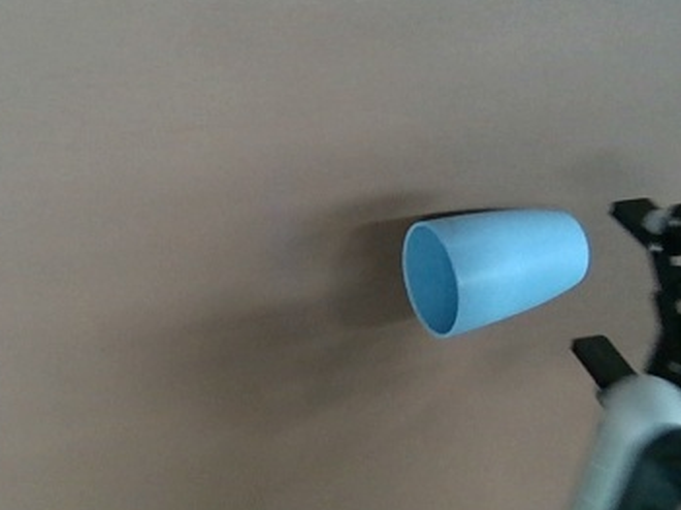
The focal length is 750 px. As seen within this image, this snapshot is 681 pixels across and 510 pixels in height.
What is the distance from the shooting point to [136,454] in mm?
521

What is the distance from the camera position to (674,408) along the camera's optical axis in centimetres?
30.0

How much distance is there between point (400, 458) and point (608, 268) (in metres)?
0.217

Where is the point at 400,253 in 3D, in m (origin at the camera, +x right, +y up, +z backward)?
(0.041, 0.001, -0.532)

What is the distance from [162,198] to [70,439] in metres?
0.182

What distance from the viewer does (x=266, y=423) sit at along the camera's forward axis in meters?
0.544

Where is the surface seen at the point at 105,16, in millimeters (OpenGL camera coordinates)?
(-133, 134, -425)

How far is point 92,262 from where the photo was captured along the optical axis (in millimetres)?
467

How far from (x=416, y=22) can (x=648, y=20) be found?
0.168 metres

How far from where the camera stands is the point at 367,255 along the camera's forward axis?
1.721 feet

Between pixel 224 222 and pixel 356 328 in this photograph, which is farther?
pixel 356 328

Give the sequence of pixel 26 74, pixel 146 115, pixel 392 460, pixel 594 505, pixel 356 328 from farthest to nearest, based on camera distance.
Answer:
pixel 392 460 → pixel 356 328 → pixel 146 115 → pixel 26 74 → pixel 594 505

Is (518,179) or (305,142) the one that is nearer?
(305,142)

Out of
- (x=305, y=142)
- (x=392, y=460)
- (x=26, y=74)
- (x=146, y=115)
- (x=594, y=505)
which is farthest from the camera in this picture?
(x=392, y=460)

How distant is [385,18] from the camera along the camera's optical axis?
47.4 centimetres

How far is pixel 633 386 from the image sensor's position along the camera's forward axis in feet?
1.049

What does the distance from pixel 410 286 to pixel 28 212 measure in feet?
0.818

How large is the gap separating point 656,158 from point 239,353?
33.4 centimetres

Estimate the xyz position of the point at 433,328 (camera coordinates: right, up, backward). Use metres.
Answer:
(0.060, -0.048, -0.492)

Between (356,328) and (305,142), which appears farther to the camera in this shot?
(356,328)

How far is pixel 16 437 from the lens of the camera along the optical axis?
1.606 ft

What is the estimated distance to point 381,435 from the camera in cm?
57.7

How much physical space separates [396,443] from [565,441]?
154 mm
